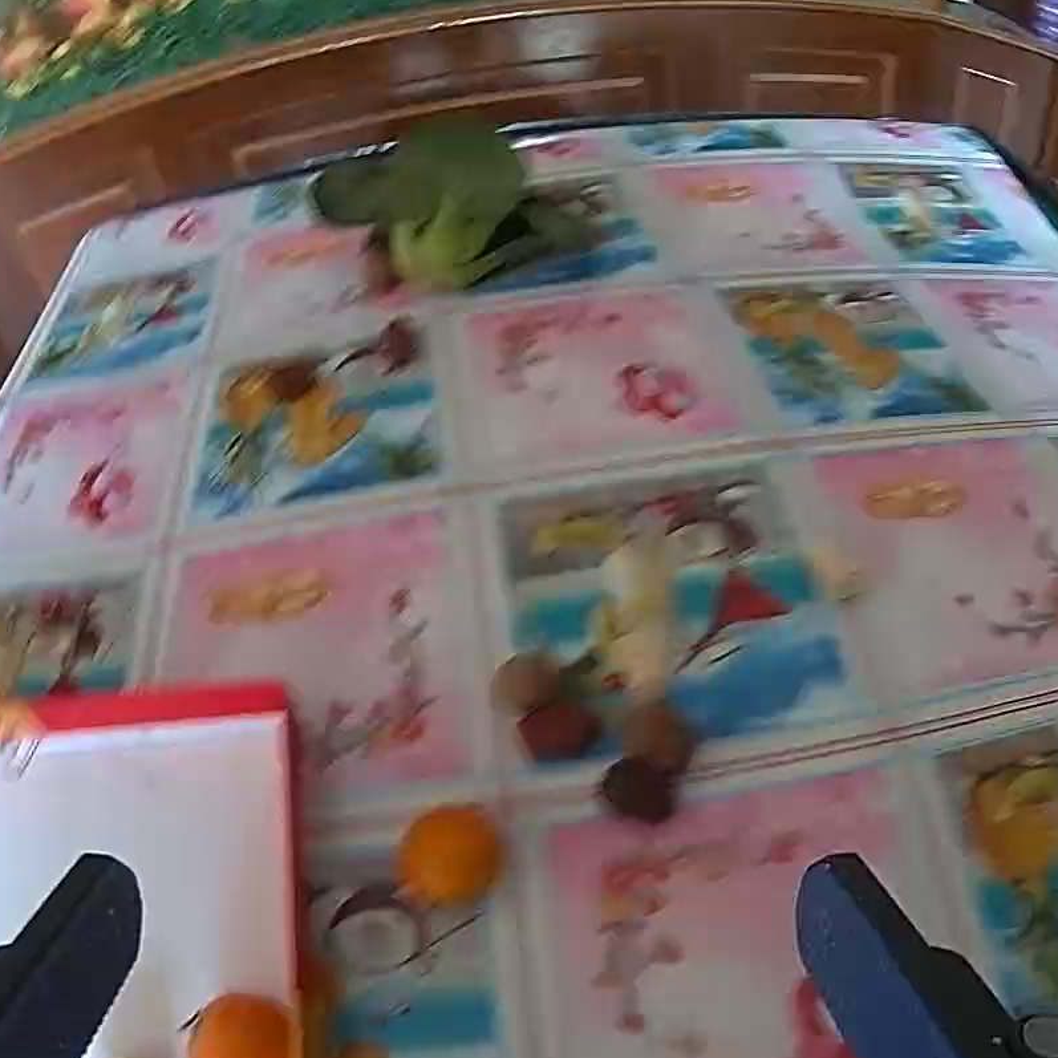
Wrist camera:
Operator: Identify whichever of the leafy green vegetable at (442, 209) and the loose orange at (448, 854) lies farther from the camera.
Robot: The leafy green vegetable.
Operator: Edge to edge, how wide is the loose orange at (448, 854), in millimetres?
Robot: 33 millimetres.
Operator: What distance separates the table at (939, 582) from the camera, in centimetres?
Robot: 30 centimetres.
